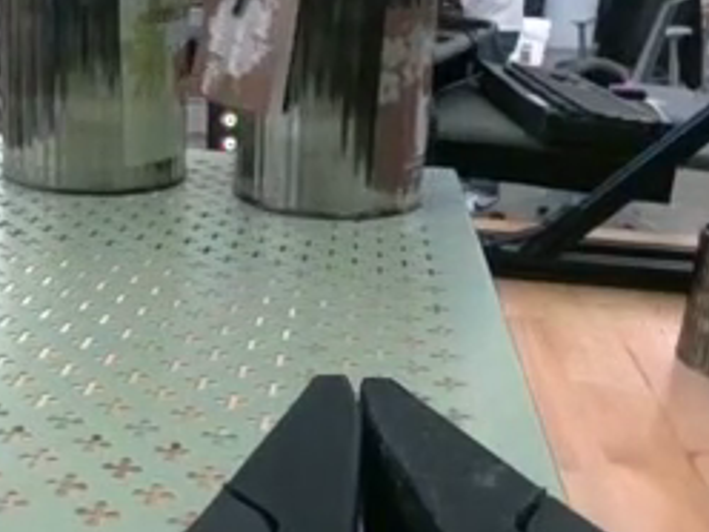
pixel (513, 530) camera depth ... 70 millimetres
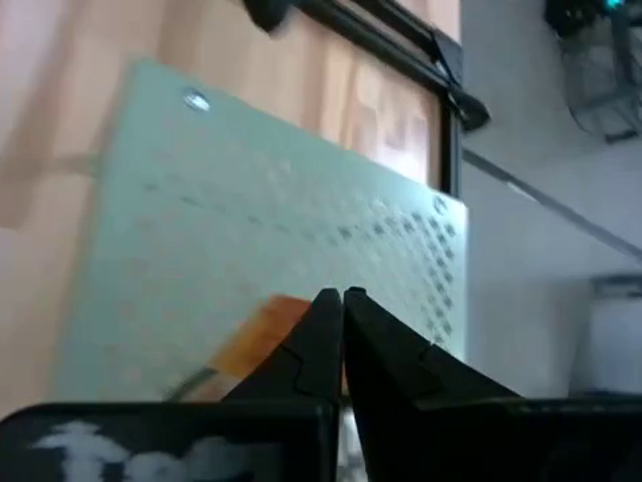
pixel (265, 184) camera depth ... 211 millimetres
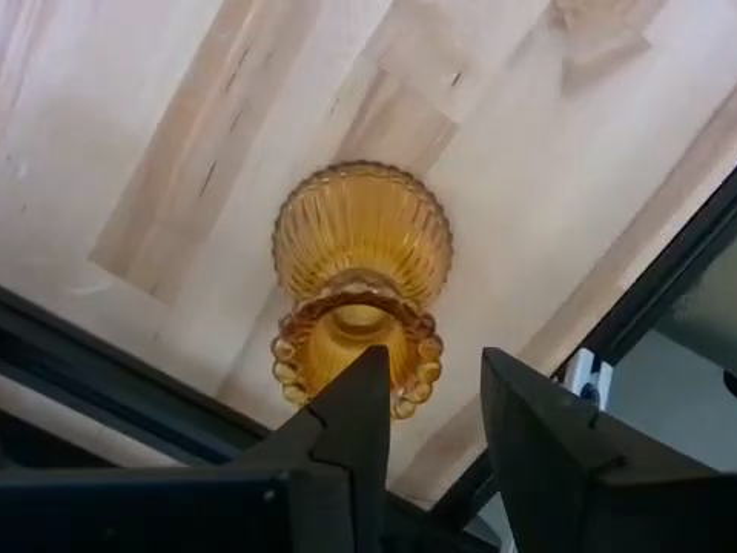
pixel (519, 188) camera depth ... 231 millimetres
